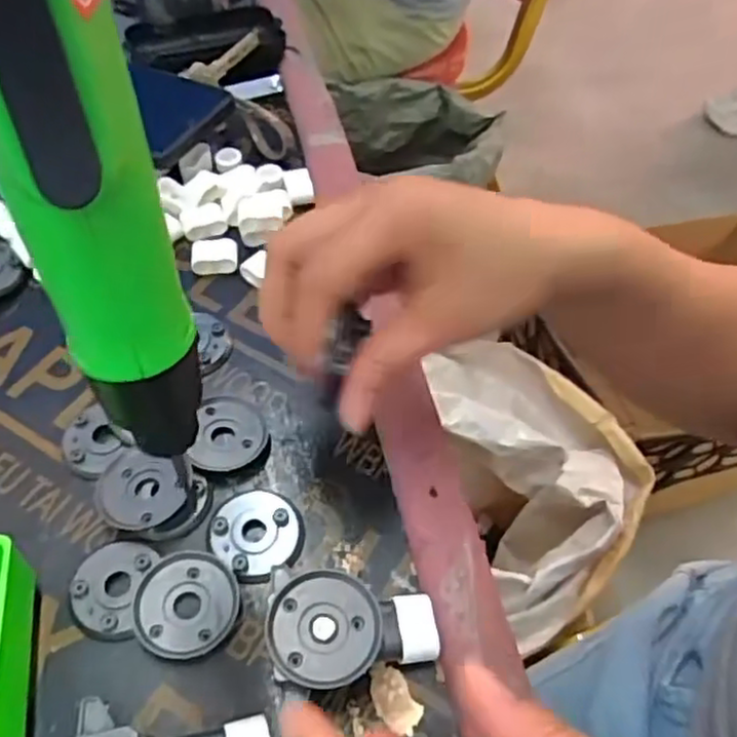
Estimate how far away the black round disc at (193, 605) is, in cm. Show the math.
Endpoints: (186, 550), (186, 661)
Real size: about 4.6 cm
Apparent size = 661 - 550 = 111 px
Focal length: about 710 px
Depth = focal length * real size / apparent size = 710 * 4.6 / 111 = 29.4 cm
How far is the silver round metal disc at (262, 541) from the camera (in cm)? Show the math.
Endpoints: (207, 536), (305, 536)
Real size: about 4.3 cm
Apparent size = 305 - 207 = 98 px
Depth = focal length * real size / apparent size = 710 * 4.3 / 98 = 31.2 cm
